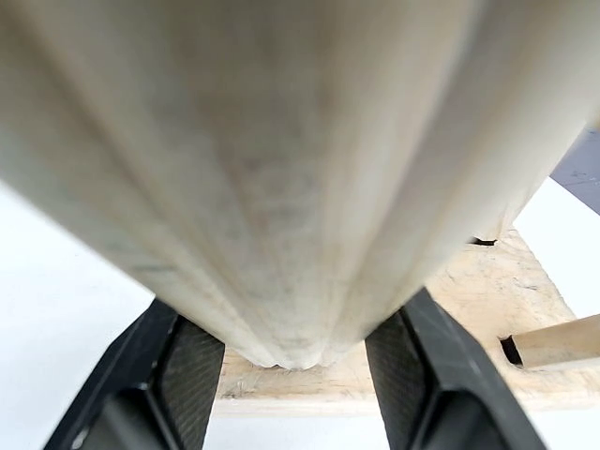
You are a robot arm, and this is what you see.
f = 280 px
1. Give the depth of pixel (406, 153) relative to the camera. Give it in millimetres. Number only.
38
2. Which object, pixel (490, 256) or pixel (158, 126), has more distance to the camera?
pixel (490, 256)
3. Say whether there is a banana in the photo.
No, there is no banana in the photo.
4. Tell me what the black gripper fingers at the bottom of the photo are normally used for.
They are normally used for grasping and holding objects.
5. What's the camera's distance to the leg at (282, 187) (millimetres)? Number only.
41
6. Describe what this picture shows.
A close-up view shows a pale, grooved wooden piece between two black gripper fingers, with a light wooden board that has dark slots and other wooden parts behind it on a white surface.
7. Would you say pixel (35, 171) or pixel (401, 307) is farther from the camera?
pixel (401, 307)
